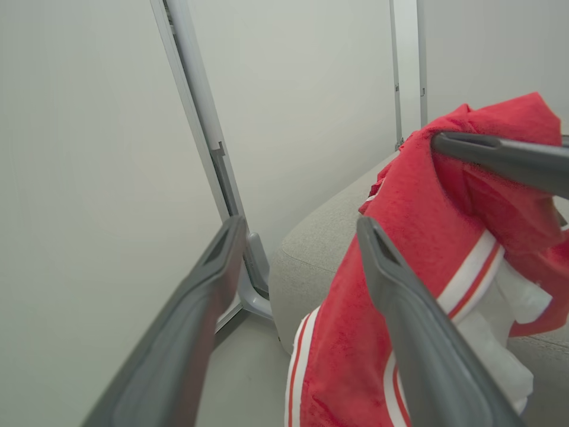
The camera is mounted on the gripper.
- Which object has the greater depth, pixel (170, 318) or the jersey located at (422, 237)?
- The jersey located at (422, 237).
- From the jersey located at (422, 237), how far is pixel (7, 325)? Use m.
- 0.615 m.
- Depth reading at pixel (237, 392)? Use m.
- 0.668 m.
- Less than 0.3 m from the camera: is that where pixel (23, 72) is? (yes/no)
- No.
